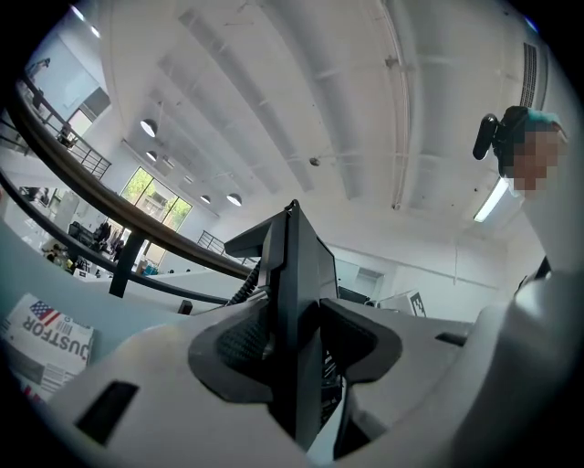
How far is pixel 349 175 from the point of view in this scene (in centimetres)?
301.3

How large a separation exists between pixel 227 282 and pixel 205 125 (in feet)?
13.934

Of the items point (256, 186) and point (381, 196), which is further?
point (256, 186)

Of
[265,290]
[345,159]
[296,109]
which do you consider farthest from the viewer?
[345,159]

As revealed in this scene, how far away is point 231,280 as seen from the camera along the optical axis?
229.8 cm

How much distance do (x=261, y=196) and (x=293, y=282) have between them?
18.932 ft

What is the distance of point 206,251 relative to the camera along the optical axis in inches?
22.06

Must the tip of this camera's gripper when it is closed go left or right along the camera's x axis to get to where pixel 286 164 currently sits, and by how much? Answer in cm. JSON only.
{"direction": "left", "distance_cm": 18.2}

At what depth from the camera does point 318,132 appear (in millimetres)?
2493

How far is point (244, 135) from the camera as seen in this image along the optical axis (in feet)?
10.480

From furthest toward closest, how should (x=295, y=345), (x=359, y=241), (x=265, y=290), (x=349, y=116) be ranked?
(x=359, y=241) > (x=349, y=116) > (x=265, y=290) > (x=295, y=345)

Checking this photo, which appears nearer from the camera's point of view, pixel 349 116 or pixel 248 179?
pixel 349 116

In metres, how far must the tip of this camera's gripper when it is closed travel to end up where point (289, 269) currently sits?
0.034

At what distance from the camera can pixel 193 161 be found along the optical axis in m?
4.440

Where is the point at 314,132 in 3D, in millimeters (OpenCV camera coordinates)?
(453, -2143, 2545)

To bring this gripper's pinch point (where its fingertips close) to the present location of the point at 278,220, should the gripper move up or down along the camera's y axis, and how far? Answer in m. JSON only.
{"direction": "up", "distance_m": 0.064}

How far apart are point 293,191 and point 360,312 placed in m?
5.012

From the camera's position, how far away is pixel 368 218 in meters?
3.223

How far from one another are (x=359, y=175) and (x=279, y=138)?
212.8cm

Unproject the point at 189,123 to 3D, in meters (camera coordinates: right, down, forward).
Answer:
(-3.127, -3.314, 2.910)

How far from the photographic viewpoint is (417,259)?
227.0 cm

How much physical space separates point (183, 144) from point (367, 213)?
647.1cm

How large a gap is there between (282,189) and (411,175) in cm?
394.1

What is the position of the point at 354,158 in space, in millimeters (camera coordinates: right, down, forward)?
(1292, -1580, 2561)

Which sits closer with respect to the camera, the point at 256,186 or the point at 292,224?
the point at 292,224

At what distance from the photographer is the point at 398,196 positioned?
2.634 meters

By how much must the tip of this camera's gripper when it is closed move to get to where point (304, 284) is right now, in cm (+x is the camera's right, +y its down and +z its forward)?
(0.0, -1.7, -1.6)
